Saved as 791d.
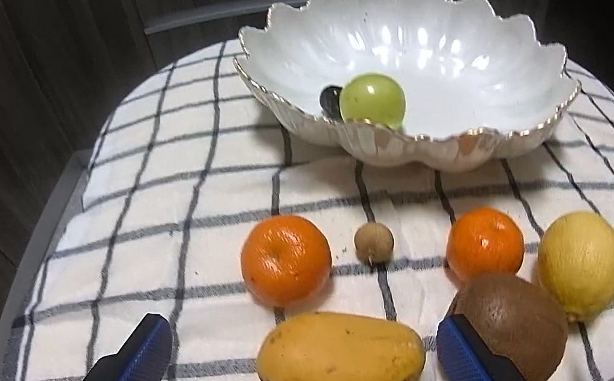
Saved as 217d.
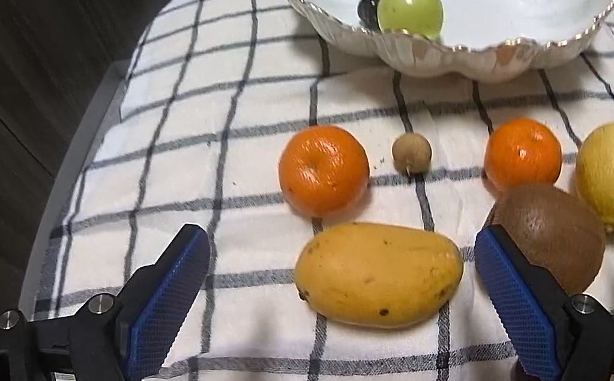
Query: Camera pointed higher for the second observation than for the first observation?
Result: No
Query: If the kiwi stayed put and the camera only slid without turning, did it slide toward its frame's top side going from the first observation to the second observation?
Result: No
